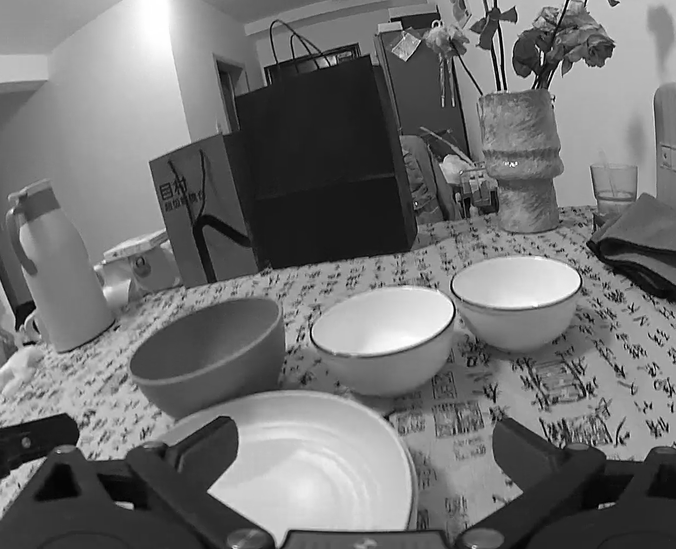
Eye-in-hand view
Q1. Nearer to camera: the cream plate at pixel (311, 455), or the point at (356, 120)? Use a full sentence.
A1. Between the cream plate at pixel (311, 455) and the point at (356, 120), the one closer to the camera is the cream plate at pixel (311, 455).

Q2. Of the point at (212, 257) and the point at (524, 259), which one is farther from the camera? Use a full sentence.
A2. Looking at the point at (524, 259) and the point at (212, 257), the one further back is the point at (212, 257).

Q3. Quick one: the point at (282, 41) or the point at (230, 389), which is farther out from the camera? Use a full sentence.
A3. Of the point at (230, 389) and the point at (282, 41), the one sitting further away is the point at (282, 41).

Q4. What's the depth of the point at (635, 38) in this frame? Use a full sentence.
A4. The point at (635, 38) lies at roughly 57.7 cm from the camera.

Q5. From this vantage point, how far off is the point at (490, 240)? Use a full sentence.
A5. The distance between the lens and the point at (490, 240) is 62.7 cm.

